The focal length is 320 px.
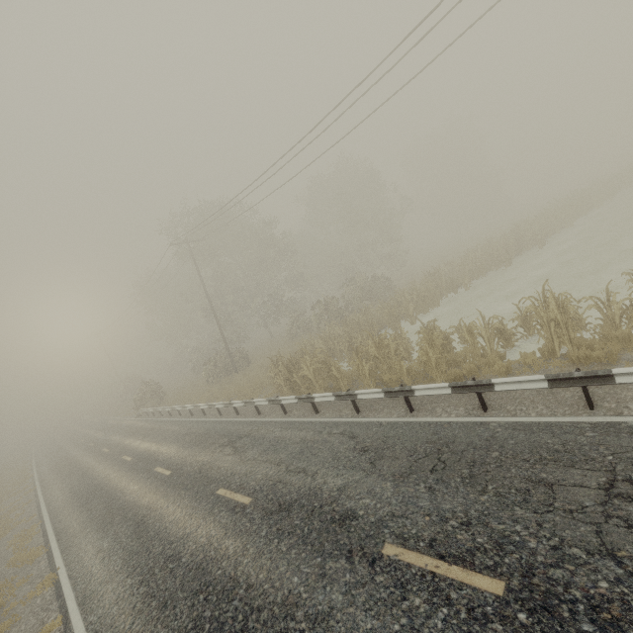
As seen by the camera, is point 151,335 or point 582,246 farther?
point 151,335

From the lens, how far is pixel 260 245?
34594mm

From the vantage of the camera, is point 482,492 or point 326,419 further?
point 326,419

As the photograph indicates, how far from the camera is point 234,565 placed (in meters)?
6.15

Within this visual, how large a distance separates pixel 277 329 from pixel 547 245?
109ft

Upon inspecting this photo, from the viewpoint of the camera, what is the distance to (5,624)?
313 inches

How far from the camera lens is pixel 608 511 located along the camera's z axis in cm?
413

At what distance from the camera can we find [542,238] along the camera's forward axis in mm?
23016

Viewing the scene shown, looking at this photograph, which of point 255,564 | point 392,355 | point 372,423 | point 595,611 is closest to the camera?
point 595,611

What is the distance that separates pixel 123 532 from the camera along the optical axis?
30.9 feet

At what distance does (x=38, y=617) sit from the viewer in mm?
7797

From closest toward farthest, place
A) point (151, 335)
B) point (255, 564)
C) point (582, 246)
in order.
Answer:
1. point (255, 564)
2. point (582, 246)
3. point (151, 335)

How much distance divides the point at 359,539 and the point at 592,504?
346 centimetres

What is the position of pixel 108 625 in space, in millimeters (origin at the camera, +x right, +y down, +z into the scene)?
(-4116, 6111, 6258)

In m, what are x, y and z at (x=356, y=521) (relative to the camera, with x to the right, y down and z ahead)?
(0.74, 3.77, 5.82)

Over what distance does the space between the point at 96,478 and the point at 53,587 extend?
8223 millimetres

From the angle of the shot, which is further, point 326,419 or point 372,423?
point 326,419

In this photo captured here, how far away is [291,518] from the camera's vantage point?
6.67 m

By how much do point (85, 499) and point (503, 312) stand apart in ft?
68.9
